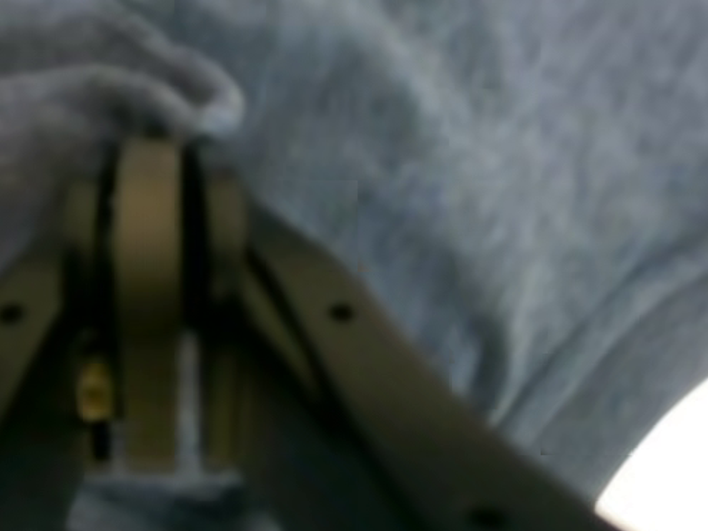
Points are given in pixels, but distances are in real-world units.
The Euclidean distance from the spot at (188, 30) to the spot at (291, 92) measures 19 millimeters.
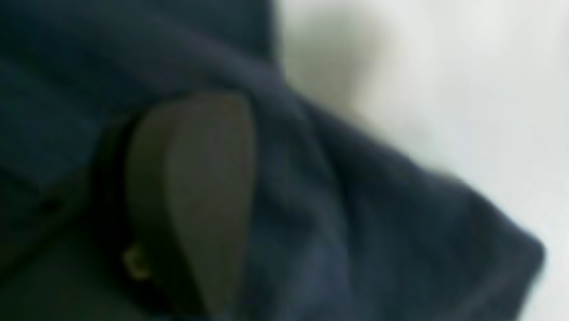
The Euclidean distance from the spot at (495, 75) to the t-shirt near (370, 274) measures 84 millimeters.
